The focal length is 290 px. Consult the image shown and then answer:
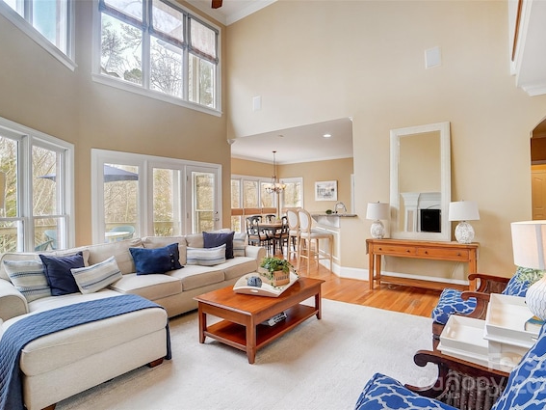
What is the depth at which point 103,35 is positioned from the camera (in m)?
4.66

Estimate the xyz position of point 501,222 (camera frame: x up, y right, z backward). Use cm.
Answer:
(-23, 306, -388)

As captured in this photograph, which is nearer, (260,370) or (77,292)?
(260,370)

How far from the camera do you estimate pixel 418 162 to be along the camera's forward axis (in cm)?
438

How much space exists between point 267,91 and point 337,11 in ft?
5.99

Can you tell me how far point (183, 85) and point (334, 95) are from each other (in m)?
2.93

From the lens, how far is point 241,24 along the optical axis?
633 cm

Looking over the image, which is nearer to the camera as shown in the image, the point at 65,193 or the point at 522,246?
the point at 522,246

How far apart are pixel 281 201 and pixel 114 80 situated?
6592mm

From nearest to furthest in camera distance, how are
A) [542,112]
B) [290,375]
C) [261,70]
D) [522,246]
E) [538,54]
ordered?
[522,246]
[290,375]
[538,54]
[542,112]
[261,70]

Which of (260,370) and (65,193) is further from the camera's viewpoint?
(65,193)

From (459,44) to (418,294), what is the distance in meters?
3.55

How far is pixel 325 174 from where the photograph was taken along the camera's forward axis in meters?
9.41

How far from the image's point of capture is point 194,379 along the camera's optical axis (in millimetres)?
2182

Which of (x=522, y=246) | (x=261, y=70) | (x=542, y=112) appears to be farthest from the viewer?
(x=261, y=70)

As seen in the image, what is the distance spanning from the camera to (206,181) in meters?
6.18

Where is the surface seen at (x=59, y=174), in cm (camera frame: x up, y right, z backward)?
(41, -283, -398)

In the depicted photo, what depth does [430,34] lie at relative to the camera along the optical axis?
14.0 ft

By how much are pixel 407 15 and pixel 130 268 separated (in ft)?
17.4

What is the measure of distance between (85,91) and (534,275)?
5433 mm

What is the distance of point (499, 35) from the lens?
3.80 m

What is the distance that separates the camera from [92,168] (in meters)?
4.43

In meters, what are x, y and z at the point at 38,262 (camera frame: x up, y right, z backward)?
(-0.54, -2.18, -2.80)
